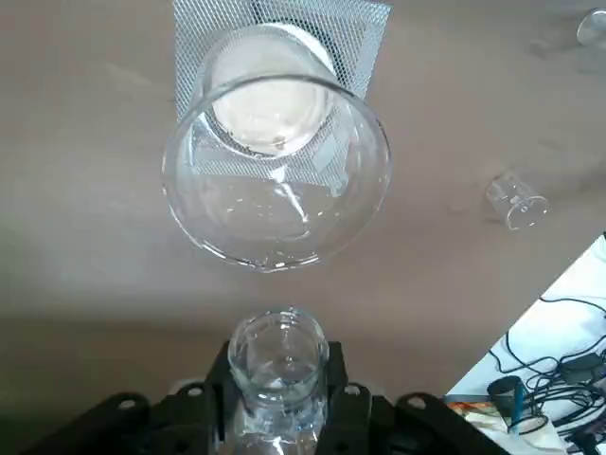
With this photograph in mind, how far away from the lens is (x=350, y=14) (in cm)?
21.8

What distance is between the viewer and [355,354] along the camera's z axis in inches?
27.05

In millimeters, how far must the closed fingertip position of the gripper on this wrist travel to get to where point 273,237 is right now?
67

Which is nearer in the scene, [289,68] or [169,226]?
[289,68]

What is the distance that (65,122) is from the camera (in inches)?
14.17

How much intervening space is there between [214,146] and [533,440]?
1000 mm

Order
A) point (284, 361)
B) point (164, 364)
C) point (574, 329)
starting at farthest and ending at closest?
point (574, 329), point (164, 364), point (284, 361)

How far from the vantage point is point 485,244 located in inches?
21.55

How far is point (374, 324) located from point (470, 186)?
0.290 metres

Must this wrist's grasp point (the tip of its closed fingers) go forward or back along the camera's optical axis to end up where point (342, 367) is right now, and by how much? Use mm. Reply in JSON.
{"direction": "back", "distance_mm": 30}

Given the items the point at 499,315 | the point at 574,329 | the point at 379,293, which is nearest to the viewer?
the point at 379,293

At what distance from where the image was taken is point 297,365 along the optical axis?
0.433ft

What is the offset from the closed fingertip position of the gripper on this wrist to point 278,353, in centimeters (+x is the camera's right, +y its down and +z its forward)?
(-0.1, -0.9, -2.0)

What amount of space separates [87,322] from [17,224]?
18.7cm

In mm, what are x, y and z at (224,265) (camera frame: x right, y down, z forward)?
(-110, 51, 507)

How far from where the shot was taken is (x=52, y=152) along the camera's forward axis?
0.377m

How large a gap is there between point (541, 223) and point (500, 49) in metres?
0.282

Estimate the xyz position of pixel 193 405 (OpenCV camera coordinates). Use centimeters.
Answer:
(-3.0, 4.9, 10.0)

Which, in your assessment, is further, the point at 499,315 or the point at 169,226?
the point at 499,315

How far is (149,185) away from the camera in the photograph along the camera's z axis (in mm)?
414

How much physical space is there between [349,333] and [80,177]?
473 millimetres

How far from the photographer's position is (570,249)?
1.910 feet

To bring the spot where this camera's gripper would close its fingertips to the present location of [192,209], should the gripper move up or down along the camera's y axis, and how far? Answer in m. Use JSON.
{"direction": "up", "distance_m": 0.063}

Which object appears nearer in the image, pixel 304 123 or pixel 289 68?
pixel 289 68

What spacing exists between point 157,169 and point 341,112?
0.242 meters

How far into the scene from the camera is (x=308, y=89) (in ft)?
0.780

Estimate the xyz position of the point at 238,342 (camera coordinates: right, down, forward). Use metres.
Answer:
(-0.025, 0.043, 0.139)
